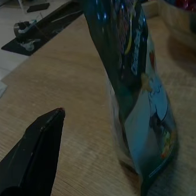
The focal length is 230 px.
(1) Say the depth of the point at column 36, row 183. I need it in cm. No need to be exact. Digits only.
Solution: 8
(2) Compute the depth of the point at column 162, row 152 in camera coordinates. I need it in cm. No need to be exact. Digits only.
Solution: 15
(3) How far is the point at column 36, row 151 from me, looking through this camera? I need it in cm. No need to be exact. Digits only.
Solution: 8
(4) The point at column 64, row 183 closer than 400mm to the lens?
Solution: yes
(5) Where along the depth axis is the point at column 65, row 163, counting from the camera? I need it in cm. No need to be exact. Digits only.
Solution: 21
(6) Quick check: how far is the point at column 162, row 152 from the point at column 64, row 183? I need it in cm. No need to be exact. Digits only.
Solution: 9
